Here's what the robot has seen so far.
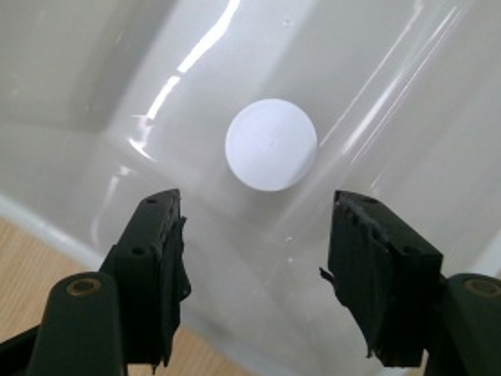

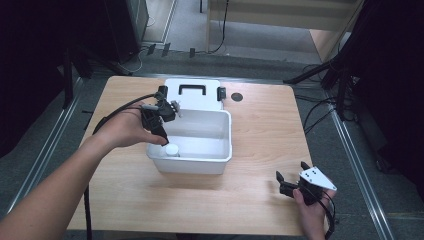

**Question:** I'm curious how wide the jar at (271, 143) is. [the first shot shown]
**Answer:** 4.2 centimetres

